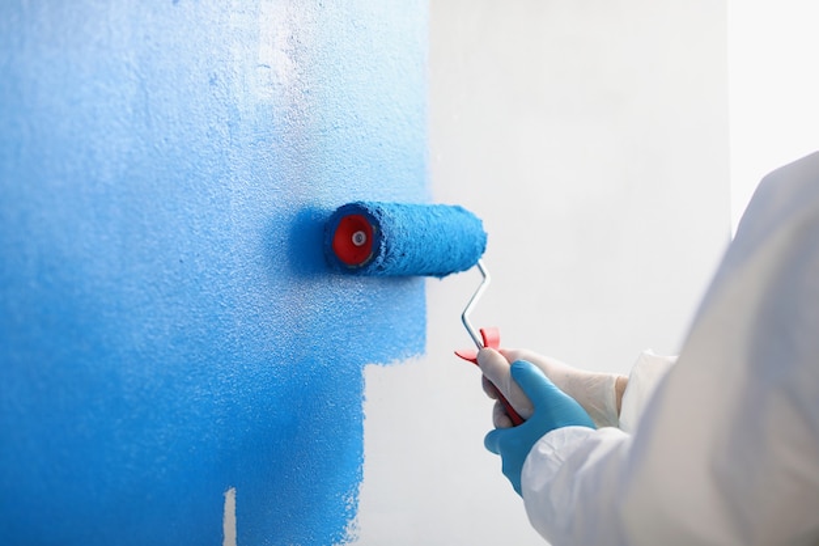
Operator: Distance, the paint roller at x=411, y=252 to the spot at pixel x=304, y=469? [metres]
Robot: Roughly 0.257 m.
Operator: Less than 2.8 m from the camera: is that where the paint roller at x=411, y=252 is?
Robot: Yes
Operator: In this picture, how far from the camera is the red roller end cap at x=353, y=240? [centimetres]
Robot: Roughly 123.6 cm.
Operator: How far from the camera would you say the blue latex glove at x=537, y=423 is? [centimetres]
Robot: Approximately 119.1 cm.
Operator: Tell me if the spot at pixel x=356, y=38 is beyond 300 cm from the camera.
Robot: No
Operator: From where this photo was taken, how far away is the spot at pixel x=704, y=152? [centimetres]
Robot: 170.9 cm from the camera.
